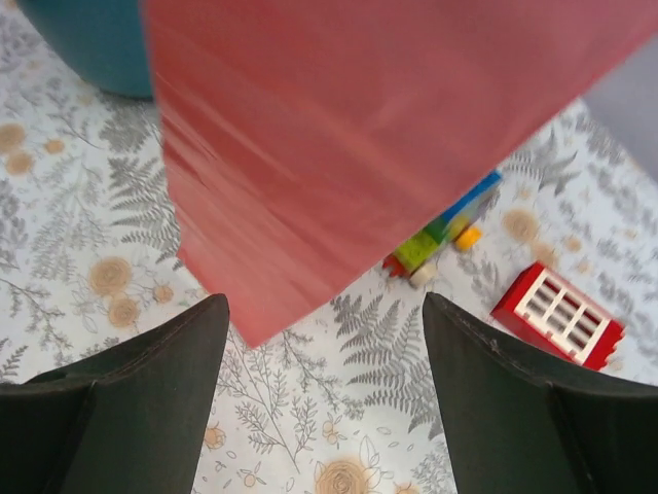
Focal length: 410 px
[request] Depth estimate for pixel (602, 109), please. Give it in cm. Tell me briefly.
[reply] 49.7 centimetres from the camera.
[request] How far is pixel (136, 470) from where the picture was taken, in cm? Tell me briefly.
[reply] 8.0 centimetres, roughly.
[request] Quick one: depth of pixel (376, 407), in cm? Tell me briefly.
[reply] Somewhere near 36.0 centimetres.
[request] Let me know the depth of pixel (454, 210). Give it in cm. Answer in a sentence.
[reply] That's 30.1 centimetres.
